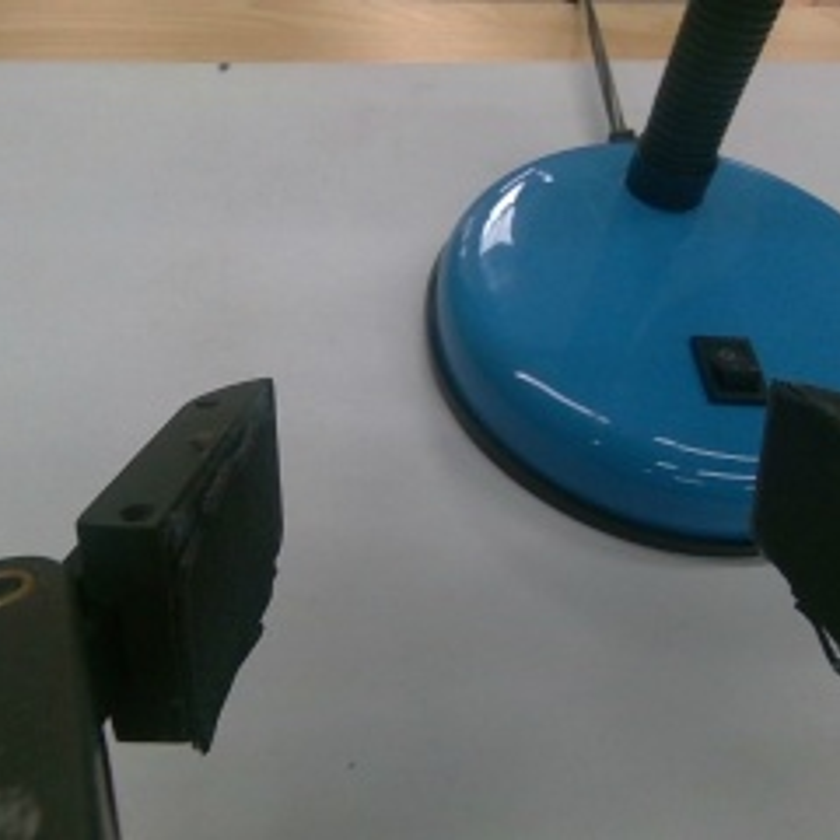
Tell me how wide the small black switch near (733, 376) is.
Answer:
About 1.5 cm
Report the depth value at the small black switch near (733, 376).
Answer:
About 18.2 cm
